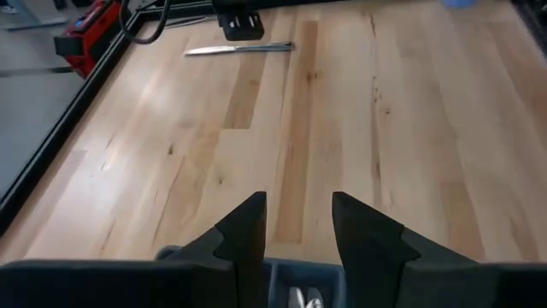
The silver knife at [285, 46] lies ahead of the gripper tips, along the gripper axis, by 43 cm.
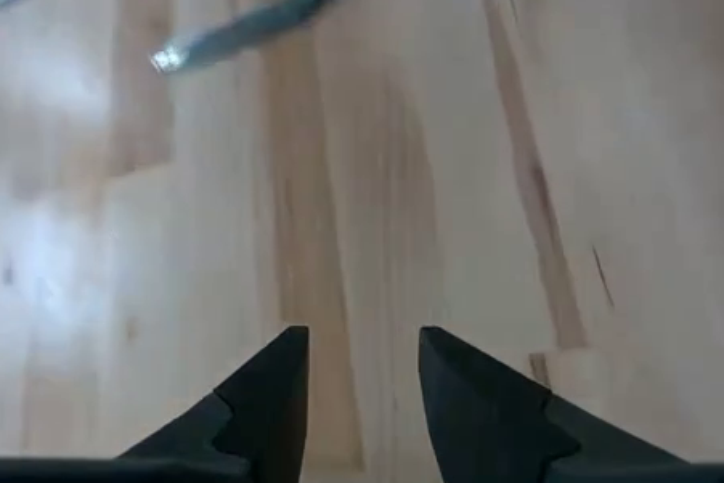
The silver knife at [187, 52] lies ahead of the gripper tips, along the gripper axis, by 22 cm.
